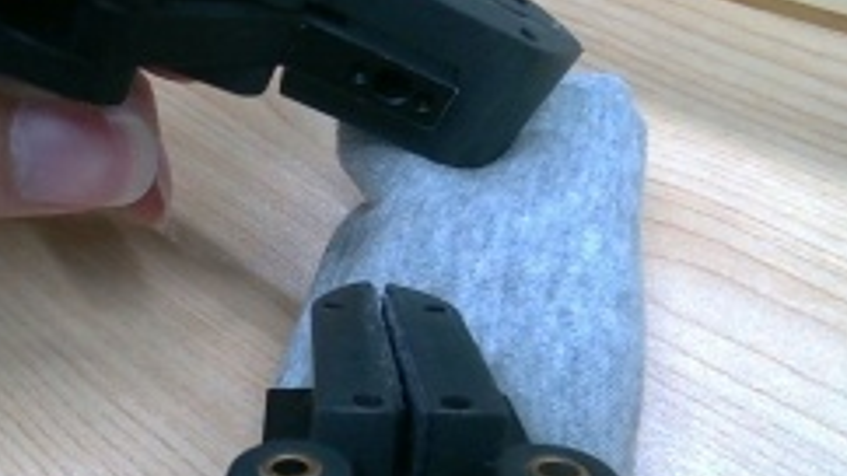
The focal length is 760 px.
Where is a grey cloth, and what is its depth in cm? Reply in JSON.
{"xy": [509, 236], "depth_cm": 11.0}
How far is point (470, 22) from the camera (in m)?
0.103
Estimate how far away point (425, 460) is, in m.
0.072
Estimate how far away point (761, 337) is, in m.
0.126
